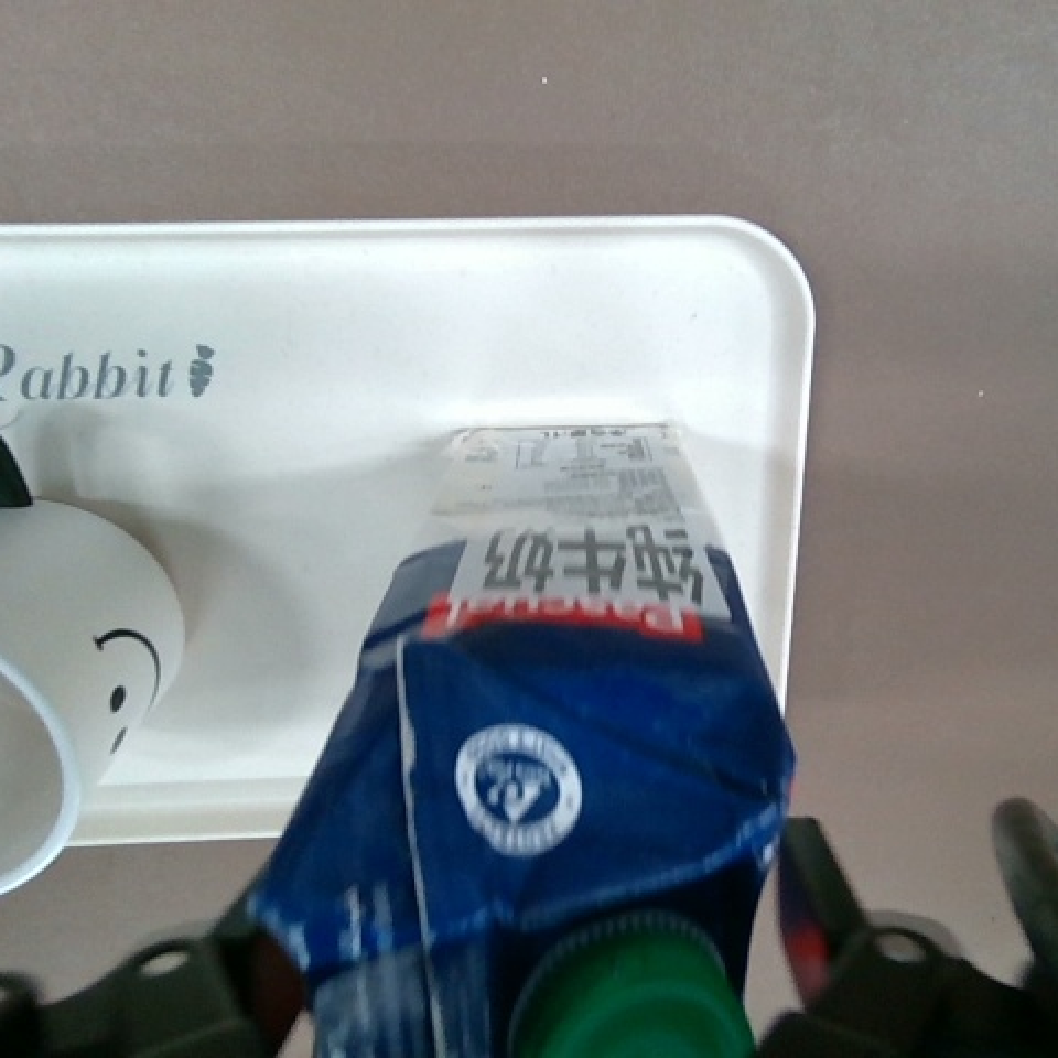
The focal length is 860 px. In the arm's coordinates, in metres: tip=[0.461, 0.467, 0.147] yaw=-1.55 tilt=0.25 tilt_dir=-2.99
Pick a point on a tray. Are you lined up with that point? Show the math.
Tray: pixel (247, 391)
Where the gripper would land: (562, 553)
Offset right in the image ≈ -0.100 m
Offset up in the image ≈ 0.061 m
Image right, in the arm's axes = (cos(yaw), sin(yaw)) = (cos(-1.55), sin(-1.55)) = (0.021, -1.000)
Image up, in the arm's axes = (-sin(yaw), cos(yaw)) = (1.000, 0.021)
Move = offset right × image right + offset up × image up = -0.100 × (0.021, -1.000) + 0.061 × (1.000, 0.021) = (0.059, 0.101) m
New position = tip + move = (0.461, 0.467) + (0.059, 0.101) = (0.520, 0.568) m
Length of the move = √(0.059² + 0.101²) = 0.117 m
Lined up (within 0.02 m)? 0.117 ≥ 0.02, so no
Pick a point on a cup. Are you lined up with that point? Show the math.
Cup: pixel (42, 618)
Where the gripper would land: (562, 553)
Offset right in the image ≈ -0.140 m
Offset up in the image ≈ 0.014 m (as if seen from straight overhead; perspective puts the point's pixel below the landing spot)
Image right, in the arm's axes = (cos(yaw), sin(yaw)) = (cos(-1.55), sin(-1.55)) = (0.021, -1.000)
Image up, in the arm's axes = (-sin(yaw), cos(yaw)) = (1.000, 0.021)
Move = offset right × image right + offset up × image up = -0.140 × (0.021, -1.000) + 0.014 × (1.000, 0.021) = (0.011, 0.140) m
New position = tip + move = (0.461, 0.467) + (0.011, 0.140) = (0.472, 0.607) m
Length of the move = √(0.011² + 0.140²) = 0.140 m
Lined up (within 0.02 m)? 0.140 ≥ 0.02, so no
